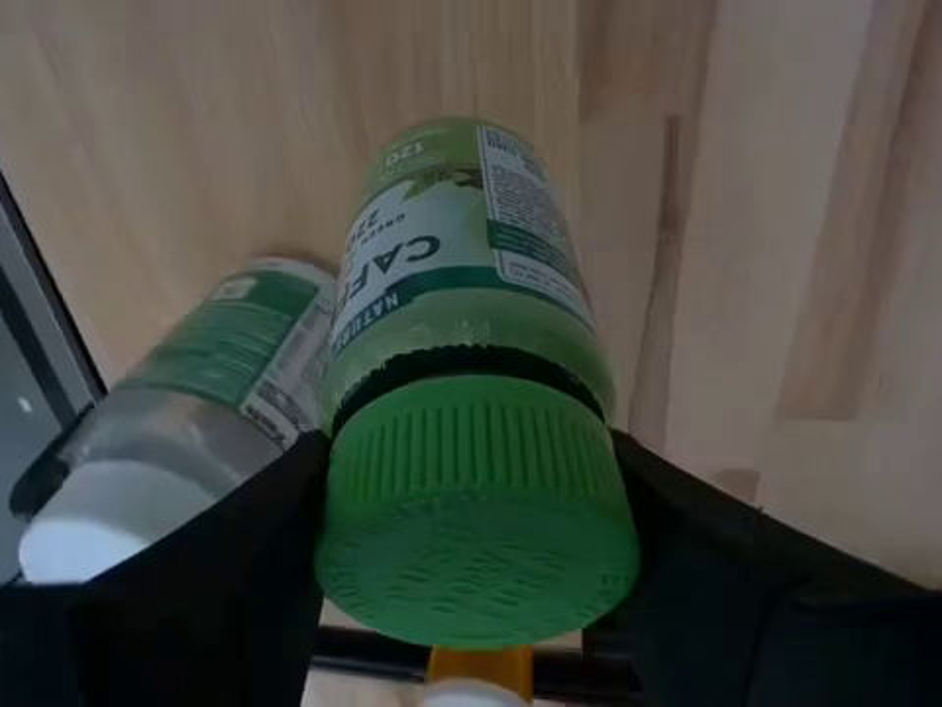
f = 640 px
The green medicine bottle at <479, 550>: how wide in mm? 46 mm
What's the distance to the green medicine bottle at <479, 550> from the camera position in mm? 81 mm
Between the white bottle at <209, 409> and the green medicine bottle at <479, 550>, how far is it in mm? 86 mm
